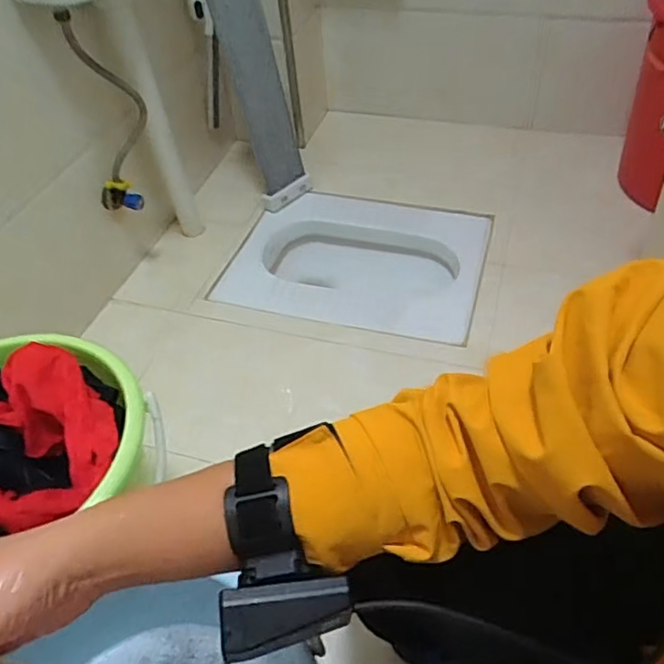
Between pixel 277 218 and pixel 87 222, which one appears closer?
pixel 87 222

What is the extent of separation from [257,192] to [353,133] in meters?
0.36

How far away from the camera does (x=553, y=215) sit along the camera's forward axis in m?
1.50

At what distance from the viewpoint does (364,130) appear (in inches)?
60.29

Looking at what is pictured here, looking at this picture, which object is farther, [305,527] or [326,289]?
[326,289]

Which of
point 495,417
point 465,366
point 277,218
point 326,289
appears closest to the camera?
point 495,417

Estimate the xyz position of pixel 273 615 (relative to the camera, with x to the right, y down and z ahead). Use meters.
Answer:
(-0.030, 0.148, 0.302)

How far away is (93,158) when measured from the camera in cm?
106.9

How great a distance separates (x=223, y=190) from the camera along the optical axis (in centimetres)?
133.6

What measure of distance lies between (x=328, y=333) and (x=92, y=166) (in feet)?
1.74

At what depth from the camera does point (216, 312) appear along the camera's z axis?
3.754ft

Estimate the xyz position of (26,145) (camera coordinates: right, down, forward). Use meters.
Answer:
(-0.511, -0.312, 0.986)

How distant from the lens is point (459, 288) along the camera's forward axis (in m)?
1.19

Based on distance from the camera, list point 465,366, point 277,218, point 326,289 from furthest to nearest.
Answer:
point 277,218
point 326,289
point 465,366

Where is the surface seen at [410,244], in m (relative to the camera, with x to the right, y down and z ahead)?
(0.178, -0.196, 1.293)

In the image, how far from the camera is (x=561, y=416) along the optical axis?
0.26m

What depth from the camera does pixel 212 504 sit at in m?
0.32

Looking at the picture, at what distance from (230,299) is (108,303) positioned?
23.4cm

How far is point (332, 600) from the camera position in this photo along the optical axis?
30.7 cm

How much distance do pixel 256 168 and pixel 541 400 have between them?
1.18 m

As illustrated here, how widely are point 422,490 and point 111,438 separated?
1.420ft

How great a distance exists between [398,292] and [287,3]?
2.405 feet

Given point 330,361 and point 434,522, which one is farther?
point 330,361
